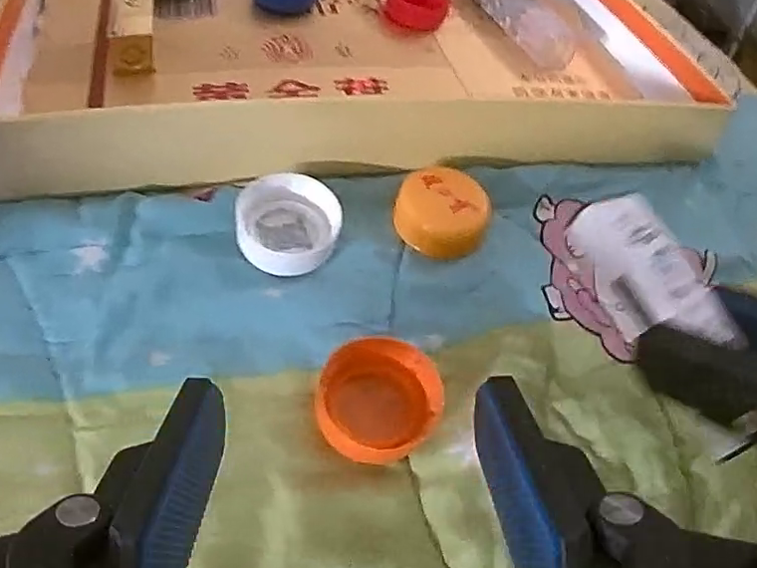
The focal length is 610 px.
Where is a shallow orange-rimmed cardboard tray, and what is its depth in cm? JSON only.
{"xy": [661, 110], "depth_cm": 21.5}
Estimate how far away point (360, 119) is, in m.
0.184
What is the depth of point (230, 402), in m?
0.143
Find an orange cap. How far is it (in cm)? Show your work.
Pixel: (379, 393)
Endpoints: (332, 355), (420, 443)
Size in the image = √((420 − 332)² + (443 − 355)²) = 124 px
Physical size ≈ 3.0 cm
Depth = focal length × physical size / size in the image = 610 × 3.0 / 124 = 14.8 cm
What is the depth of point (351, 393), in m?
0.147
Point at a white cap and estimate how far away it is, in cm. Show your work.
Pixel: (286, 217)
Endpoints: (235, 224), (341, 224)
Size in the image = 341 − 235 = 106 px
Physical size ≈ 3.0 cm
Depth = focal length × physical size / size in the image = 610 × 3.0 / 106 = 17.3 cm
